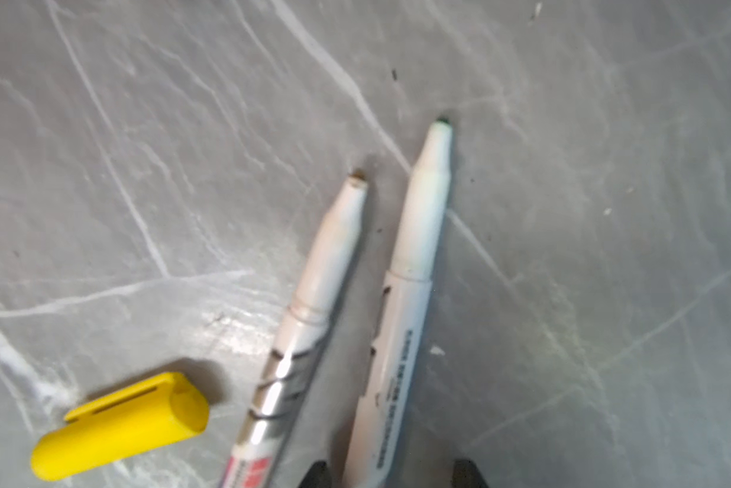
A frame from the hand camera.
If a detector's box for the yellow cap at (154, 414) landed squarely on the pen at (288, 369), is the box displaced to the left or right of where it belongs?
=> right
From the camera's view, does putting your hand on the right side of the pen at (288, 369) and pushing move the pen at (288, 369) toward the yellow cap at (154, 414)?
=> yes
